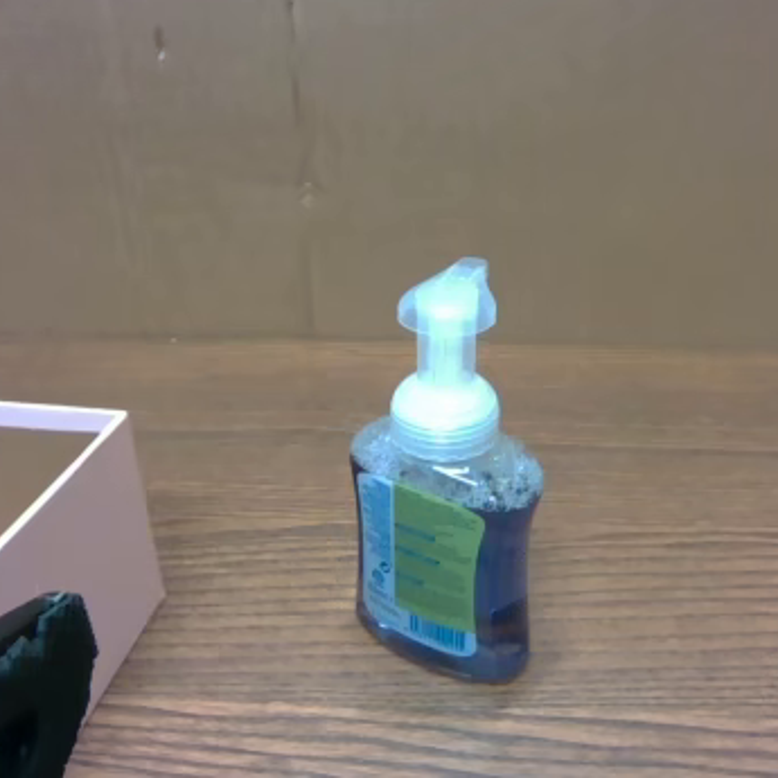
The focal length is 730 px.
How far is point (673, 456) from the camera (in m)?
0.473
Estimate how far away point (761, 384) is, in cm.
56.9
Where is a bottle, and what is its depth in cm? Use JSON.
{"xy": [447, 476], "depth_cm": 27.6}
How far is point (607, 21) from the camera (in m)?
0.522
